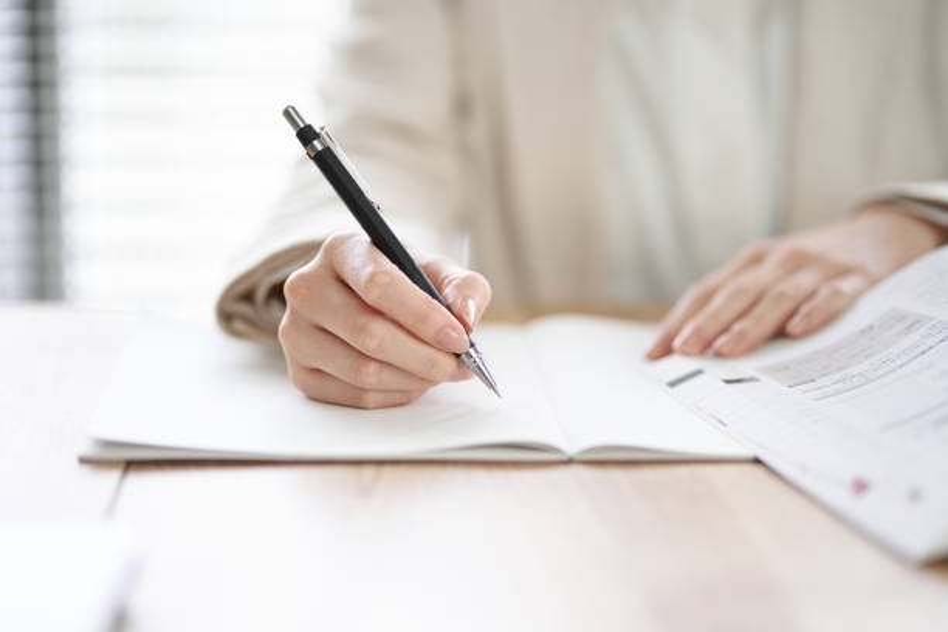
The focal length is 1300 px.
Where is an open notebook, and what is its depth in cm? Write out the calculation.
Location: (445, 423)
Edge pixels: (101, 405), (747, 451)
Size in the image = √((747 − 101)² + (451 − 405)²) = 648 px
Real size ≈ 25.2 cm
Distance from the camera = focal length × real size / size in the image = 1300 × 25.2 / 648 = 50.6 cm
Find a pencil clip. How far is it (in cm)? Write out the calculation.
Location: (346, 163)
Edge pixels: (319, 127), (378, 208)
Size in the image = √((378 − 319)² + (208 − 127)²) = 100 px
Real size ≈ 3.9 cm
Distance from the camera = focal length × real size / size in the image = 1300 × 3.9 / 100 = 50.7 cm
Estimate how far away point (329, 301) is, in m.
0.51
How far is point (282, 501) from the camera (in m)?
0.44
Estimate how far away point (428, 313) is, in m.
0.49
